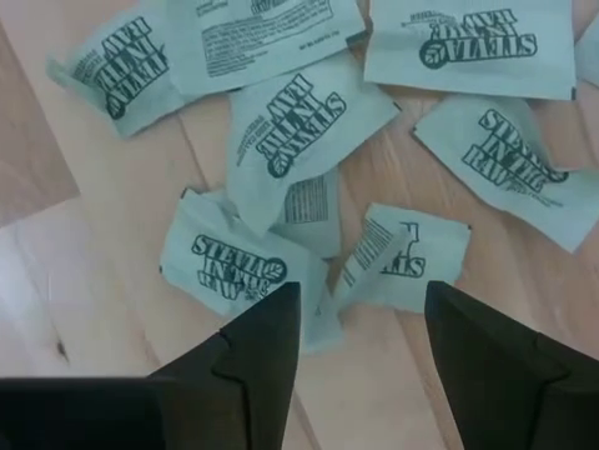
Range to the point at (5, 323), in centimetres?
Looks like 15.9cm.
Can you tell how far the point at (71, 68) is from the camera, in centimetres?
About 14.0cm.
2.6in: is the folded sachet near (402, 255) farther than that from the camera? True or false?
True.
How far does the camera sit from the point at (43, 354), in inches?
Depth: 6.2in.
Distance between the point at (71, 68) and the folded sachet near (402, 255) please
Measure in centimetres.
Somewhere around 12.7cm.
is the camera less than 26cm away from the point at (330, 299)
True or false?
True.
